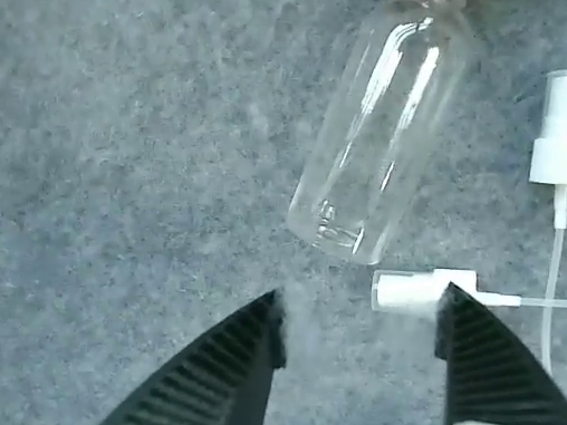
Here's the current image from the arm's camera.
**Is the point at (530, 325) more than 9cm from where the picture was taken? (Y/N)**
Y

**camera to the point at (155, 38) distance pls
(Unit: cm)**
22.5cm

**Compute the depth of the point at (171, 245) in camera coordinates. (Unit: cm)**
24.0cm

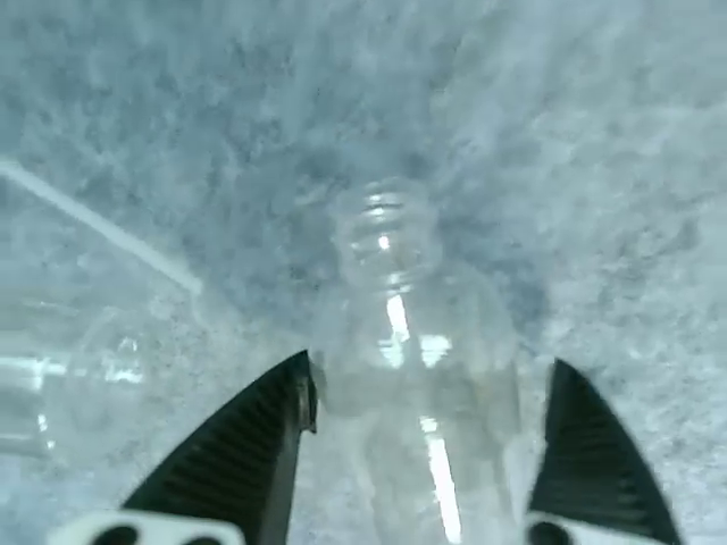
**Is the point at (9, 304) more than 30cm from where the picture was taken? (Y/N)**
N

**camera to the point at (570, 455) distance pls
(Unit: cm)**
8.9cm

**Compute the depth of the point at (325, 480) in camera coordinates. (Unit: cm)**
16.1cm

